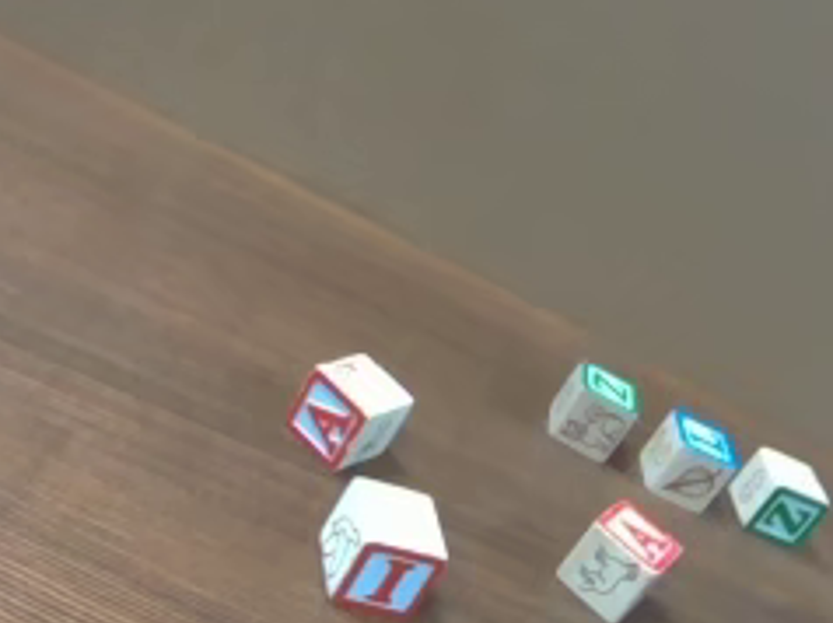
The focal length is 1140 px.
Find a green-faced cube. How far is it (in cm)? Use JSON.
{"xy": [778, 498], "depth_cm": 52.5}
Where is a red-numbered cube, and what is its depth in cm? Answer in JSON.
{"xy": [351, 407], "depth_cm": 41.3}
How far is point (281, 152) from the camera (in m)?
0.623
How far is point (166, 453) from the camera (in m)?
0.387
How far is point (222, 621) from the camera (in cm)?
33.5
